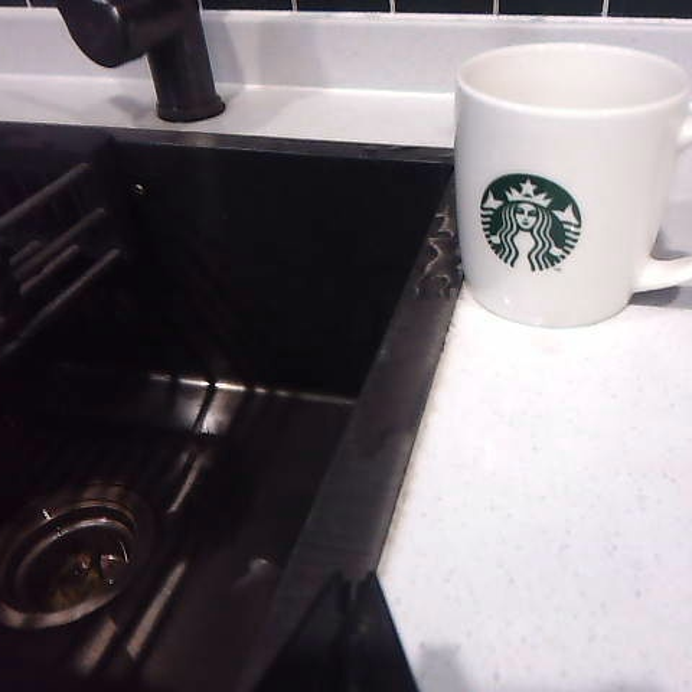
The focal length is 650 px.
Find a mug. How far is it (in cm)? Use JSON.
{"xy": [567, 189], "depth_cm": 23.0}
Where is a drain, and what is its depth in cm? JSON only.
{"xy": [62, 554], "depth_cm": 45.1}
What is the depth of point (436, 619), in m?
0.174
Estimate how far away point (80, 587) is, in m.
0.435
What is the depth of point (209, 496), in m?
0.462
